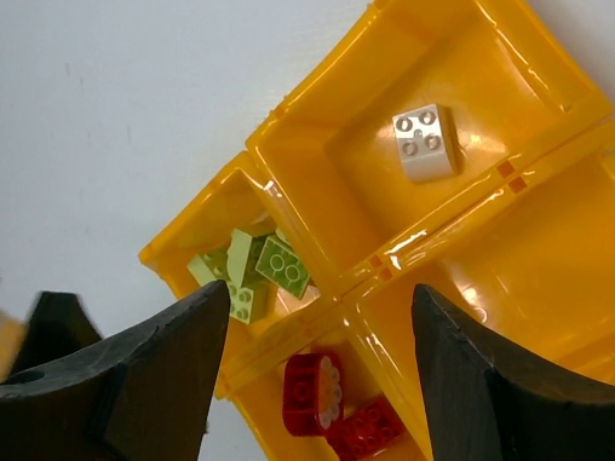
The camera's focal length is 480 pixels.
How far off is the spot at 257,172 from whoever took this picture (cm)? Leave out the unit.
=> 31
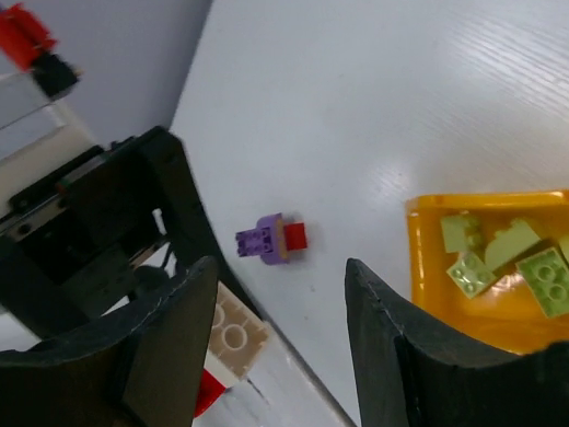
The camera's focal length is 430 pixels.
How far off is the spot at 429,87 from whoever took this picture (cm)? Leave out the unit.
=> 41
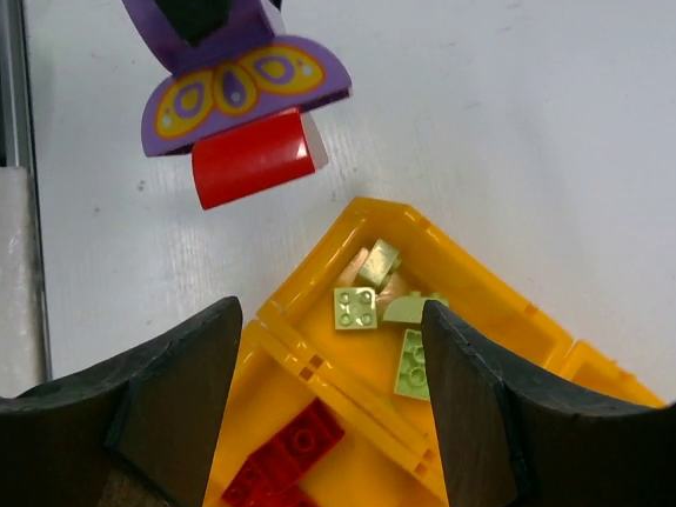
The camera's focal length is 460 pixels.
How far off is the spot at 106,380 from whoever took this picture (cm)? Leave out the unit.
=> 8
